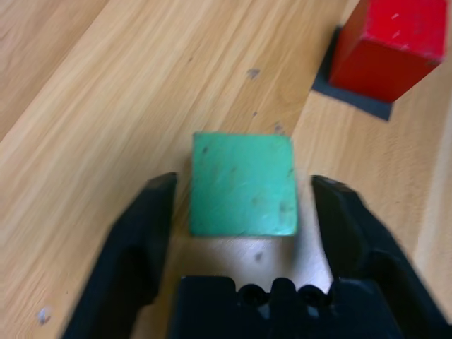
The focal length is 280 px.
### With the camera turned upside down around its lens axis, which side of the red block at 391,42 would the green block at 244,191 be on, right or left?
Right

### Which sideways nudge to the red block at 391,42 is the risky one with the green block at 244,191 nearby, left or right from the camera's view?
Left

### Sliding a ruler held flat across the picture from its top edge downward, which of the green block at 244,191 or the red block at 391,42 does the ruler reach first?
The red block

